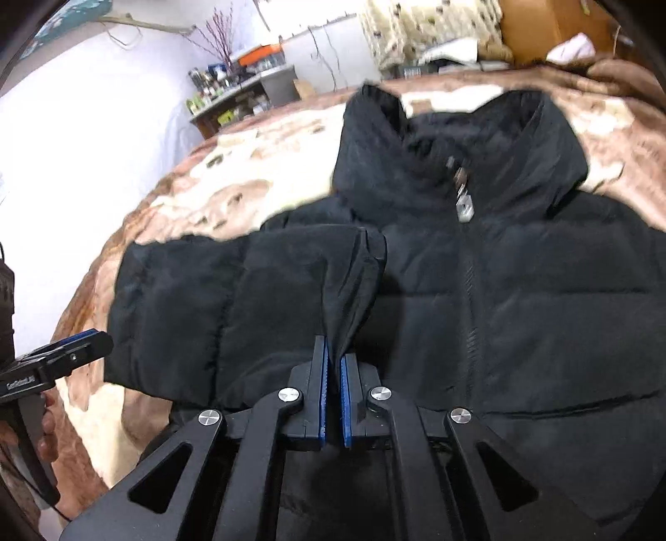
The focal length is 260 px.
estimated depth of the black jacket near (520, 312): 12.9 centimeters.
depth order the spot at (335, 450) vs the spot at (424, 281) - farther: The spot at (424, 281).
the spot at (504, 335) distance from lens: 12.7 centimeters.
nearest pick (the spot at (488, 412), the spot at (383, 227)): The spot at (488, 412).
shallower of the spot at (209, 388) and the spot at (337, 64): The spot at (209, 388).
Euclidean distance the spot at (337, 64) to the black jacket near (520, 312): 188.5 centimeters.
